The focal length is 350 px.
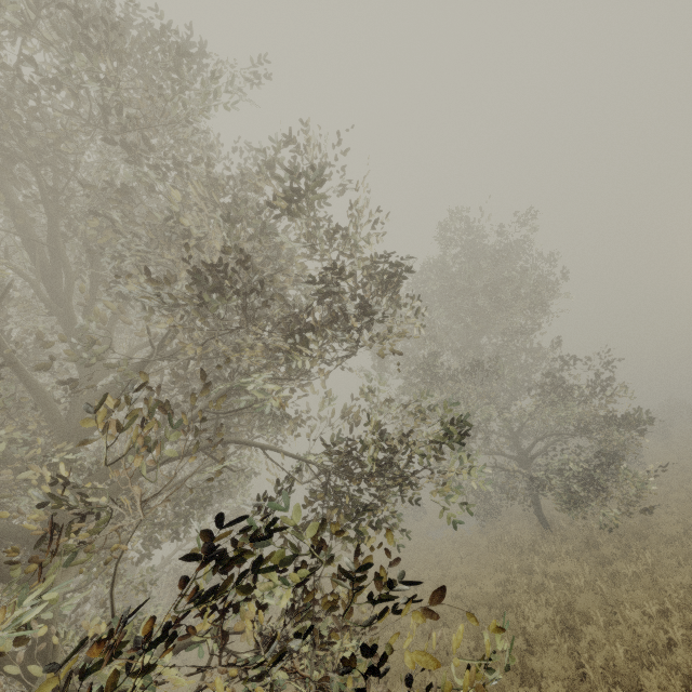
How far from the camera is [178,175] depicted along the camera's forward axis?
6.11 meters

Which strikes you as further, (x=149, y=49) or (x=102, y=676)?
(x=149, y=49)

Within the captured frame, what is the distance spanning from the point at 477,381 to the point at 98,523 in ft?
59.3

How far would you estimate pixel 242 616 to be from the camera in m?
2.72

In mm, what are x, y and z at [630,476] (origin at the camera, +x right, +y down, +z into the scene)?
(9714, 4442, 11797)

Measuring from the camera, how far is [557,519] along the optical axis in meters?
18.0

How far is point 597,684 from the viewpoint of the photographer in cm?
670

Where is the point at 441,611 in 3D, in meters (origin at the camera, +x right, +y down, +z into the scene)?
(3.18, 8.83, 11.51)

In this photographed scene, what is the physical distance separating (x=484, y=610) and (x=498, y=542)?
6.55m

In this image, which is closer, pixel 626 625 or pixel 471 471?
pixel 471 471

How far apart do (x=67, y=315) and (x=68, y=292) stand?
0.45m

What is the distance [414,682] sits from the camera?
852 cm

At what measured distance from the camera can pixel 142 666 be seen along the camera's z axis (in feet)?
7.09

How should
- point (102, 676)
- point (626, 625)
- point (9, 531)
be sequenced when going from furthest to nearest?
point (626, 625), point (9, 531), point (102, 676)

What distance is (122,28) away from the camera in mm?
5691

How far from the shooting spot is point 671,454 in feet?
78.1

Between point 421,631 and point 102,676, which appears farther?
point 421,631

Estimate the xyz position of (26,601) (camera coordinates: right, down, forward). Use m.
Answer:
(-2.47, 1.98, 2.68)

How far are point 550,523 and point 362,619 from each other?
13.3m

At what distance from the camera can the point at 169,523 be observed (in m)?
8.13

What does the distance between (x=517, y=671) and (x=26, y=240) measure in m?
13.5

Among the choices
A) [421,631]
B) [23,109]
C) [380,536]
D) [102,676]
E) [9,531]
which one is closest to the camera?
[102,676]
